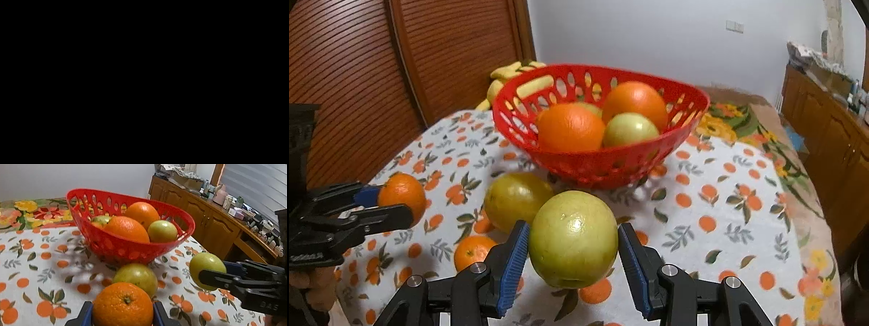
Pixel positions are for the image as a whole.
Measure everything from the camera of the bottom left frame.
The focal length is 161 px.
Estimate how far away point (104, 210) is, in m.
0.370
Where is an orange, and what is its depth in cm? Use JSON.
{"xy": [123, 313], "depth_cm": 9.8}
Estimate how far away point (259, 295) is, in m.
0.109
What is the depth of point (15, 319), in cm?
16.6
